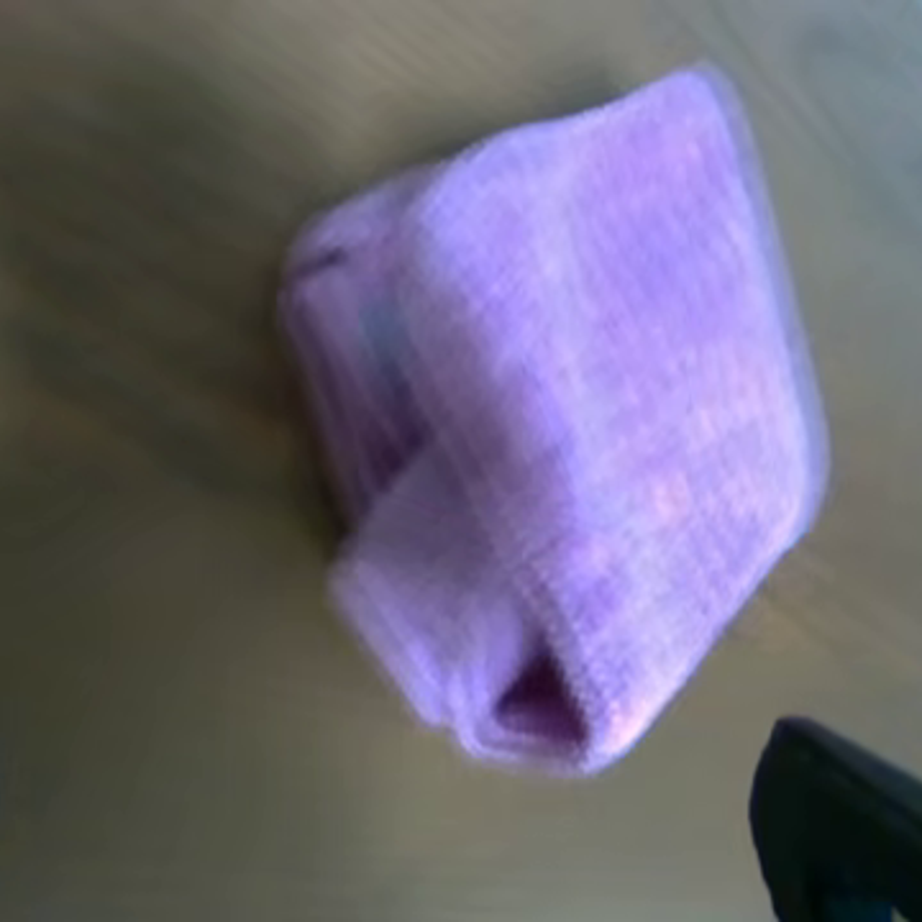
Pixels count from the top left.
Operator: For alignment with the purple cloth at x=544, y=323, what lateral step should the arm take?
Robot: right: 1.5 inches
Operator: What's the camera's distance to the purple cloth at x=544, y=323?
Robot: about 6.7 inches
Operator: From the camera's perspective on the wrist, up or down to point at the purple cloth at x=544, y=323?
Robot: up
